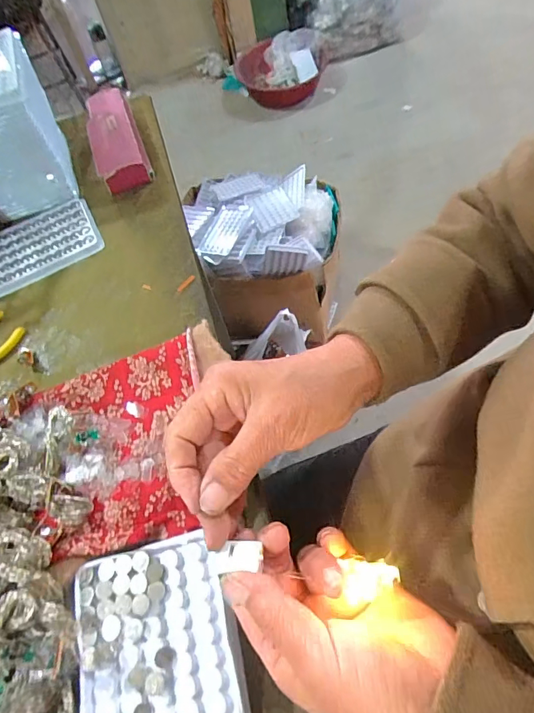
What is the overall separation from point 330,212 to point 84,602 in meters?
0.87

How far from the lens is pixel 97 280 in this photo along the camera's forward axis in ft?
1.47

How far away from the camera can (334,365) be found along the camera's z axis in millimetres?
255

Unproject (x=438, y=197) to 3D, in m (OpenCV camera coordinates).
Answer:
(0.606, -0.562, 1.551)

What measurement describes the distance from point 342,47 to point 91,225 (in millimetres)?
1705

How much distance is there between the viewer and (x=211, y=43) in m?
1.75

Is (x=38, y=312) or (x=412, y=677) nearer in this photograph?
(x=412, y=677)

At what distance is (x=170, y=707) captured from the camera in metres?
0.25

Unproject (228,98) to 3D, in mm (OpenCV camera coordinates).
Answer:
(-166, -1109, 1883)

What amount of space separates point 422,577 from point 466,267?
22.4 centimetres

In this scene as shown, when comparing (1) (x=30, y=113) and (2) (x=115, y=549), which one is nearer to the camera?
(2) (x=115, y=549)

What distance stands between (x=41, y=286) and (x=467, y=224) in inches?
15.82

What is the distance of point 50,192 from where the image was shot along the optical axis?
1.610 feet

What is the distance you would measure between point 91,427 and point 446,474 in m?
0.29

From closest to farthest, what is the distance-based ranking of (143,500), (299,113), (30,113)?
1. (143,500)
2. (30,113)
3. (299,113)

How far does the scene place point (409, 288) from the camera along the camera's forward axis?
0.920 ft

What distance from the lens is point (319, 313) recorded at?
40.43 inches

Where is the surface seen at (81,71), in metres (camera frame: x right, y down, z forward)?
(-0.760, -1.168, 1.796)

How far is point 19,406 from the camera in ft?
1.20

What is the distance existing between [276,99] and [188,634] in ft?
5.84

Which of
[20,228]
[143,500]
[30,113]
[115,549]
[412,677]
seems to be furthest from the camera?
[20,228]

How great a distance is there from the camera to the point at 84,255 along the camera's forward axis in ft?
1.53

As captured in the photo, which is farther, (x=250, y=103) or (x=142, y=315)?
(x=250, y=103)
